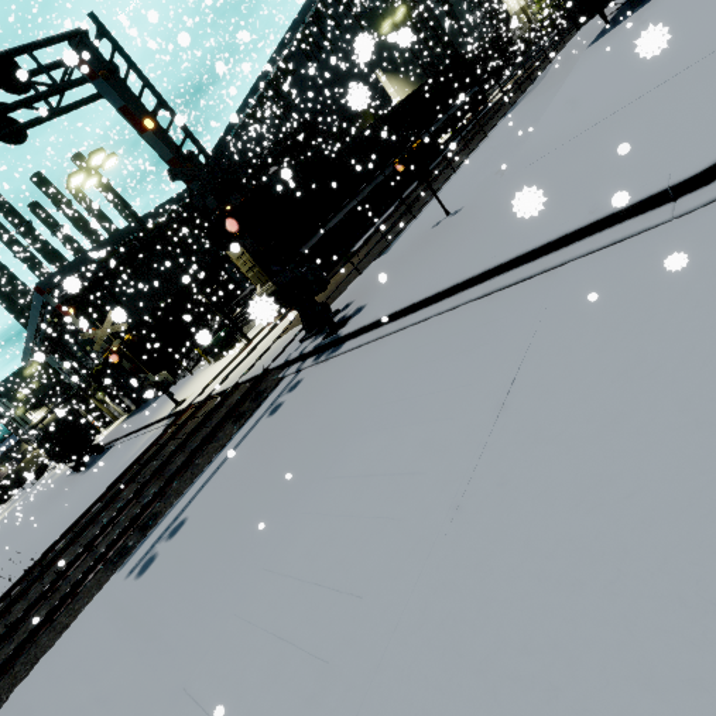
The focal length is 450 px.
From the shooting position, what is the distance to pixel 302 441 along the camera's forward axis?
25.3 ft

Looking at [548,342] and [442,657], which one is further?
[548,342]

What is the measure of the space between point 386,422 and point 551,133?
10.5 meters

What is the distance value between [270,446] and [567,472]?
602 cm

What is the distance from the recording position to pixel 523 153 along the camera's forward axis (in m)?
13.2

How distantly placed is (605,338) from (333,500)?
3.44 metres

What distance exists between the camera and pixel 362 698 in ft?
10.1

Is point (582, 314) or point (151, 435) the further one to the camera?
point (151, 435)

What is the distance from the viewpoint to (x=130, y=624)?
634 cm

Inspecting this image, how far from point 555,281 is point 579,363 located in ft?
6.92

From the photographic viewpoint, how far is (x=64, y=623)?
8117 mm

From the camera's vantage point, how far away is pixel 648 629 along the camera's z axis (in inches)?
95.7

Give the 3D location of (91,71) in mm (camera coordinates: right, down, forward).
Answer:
(-5284, -5620, 8823)

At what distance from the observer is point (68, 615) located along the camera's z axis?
8.28 meters

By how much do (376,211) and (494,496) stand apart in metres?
26.5

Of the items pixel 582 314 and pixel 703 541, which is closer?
pixel 703 541

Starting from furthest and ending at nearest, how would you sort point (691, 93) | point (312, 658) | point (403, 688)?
point (691, 93) > point (312, 658) > point (403, 688)

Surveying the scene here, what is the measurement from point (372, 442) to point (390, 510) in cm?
150

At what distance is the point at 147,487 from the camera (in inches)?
482

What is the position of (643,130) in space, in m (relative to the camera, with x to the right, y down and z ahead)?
(4.65, -3.71, 8.06)

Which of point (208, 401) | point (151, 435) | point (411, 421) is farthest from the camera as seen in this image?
point (151, 435)

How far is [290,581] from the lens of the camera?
15.4 ft

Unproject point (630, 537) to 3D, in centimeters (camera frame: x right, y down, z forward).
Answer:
(168, 112, 289)
